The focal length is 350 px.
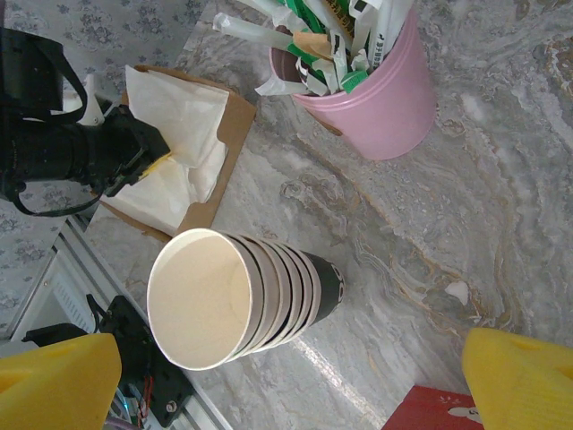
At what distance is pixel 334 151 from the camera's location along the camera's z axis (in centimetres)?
40.7

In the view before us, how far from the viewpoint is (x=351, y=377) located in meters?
0.362

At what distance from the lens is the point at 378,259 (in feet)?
1.199

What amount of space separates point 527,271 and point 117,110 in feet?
1.426

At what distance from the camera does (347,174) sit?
1.296 ft

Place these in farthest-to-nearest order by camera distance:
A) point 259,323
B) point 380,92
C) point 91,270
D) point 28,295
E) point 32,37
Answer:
point 28,295, point 91,270, point 32,37, point 380,92, point 259,323

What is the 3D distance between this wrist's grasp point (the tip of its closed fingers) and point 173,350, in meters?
0.161

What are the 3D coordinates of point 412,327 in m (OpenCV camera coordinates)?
(0.122, 0.110, 0.341)

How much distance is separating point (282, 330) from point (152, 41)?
550 millimetres

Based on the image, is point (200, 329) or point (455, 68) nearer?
point (200, 329)

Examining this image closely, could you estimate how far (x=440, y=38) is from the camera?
1.201 feet

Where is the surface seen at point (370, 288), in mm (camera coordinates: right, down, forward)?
(86, 76, 366)

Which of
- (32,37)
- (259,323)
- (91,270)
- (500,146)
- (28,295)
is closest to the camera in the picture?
(259,323)

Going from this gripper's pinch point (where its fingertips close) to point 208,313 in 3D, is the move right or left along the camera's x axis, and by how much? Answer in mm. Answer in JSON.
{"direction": "left", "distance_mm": 63}

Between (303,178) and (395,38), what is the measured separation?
21.9 centimetres

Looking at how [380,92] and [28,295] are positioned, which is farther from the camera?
[28,295]

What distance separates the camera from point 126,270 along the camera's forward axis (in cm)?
54.9

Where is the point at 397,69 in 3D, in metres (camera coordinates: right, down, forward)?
(0.076, -0.101, 0.240)

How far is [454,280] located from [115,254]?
1.639 ft

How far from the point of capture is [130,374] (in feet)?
1.482

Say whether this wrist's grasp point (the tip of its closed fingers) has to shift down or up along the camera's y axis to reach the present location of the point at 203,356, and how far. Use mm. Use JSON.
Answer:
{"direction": "down", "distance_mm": 55}

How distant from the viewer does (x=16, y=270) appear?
63.2 centimetres

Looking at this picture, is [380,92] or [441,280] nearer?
[380,92]

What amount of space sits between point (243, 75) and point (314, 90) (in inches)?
11.89

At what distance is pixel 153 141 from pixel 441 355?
1.279 feet

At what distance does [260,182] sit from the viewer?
450 millimetres

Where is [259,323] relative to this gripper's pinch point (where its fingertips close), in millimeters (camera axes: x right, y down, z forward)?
(-18, 30, 118)
